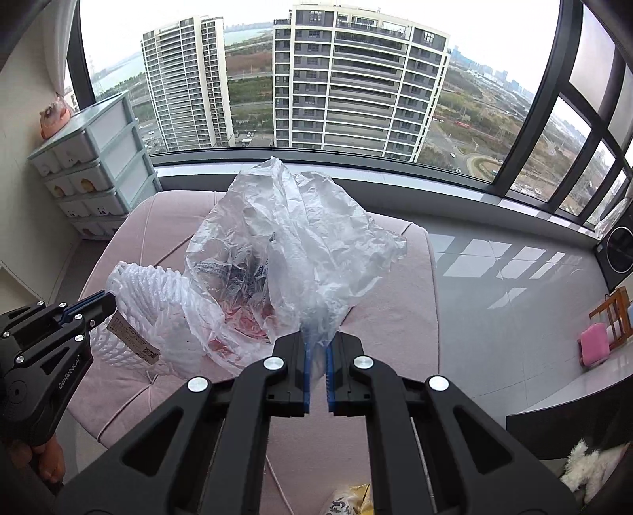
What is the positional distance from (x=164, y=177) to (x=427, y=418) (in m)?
1.59

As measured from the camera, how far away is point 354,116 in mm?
1298

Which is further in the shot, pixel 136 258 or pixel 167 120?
pixel 167 120

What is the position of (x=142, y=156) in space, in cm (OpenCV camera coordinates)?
(-92.2, -52.9, 98.0)

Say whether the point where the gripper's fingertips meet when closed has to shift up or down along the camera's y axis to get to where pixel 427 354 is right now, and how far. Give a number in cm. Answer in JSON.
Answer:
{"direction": "down", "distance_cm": 10.8}

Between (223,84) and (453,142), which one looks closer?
(223,84)

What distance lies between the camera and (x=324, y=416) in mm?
256

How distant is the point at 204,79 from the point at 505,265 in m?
2.25

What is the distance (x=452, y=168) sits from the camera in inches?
54.82

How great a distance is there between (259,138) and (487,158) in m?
1.56

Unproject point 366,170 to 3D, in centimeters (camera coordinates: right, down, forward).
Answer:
(28.8, -48.4, 129.9)

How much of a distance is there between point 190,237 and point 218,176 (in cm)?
99.2

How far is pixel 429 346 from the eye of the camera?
31.6cm

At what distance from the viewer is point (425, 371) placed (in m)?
0.29

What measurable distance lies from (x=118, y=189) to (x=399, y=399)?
127.1 cm

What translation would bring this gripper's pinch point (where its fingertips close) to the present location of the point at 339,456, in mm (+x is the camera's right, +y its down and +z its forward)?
(28, 211, 95)

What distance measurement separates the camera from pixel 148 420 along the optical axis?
45 millimetres

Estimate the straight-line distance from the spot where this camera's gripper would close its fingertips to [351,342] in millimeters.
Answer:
37

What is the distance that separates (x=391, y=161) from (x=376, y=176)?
178 millimetres

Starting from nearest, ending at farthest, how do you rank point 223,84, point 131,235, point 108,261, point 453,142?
point 108,261 < point 131,235 < point 223,84 < point 453,142

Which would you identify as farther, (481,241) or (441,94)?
(481,241)

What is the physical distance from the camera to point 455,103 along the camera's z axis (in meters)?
1.05

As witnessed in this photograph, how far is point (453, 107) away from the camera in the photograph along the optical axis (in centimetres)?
107.5

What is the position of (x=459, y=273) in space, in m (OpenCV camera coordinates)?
(0.794, 0.095, 1.182)

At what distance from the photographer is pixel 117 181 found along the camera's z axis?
0.81 metres

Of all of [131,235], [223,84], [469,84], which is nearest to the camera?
[131,235]

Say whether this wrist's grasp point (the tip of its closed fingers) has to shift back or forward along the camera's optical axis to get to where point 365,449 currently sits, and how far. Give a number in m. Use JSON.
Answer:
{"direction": "forward", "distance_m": 0.102}
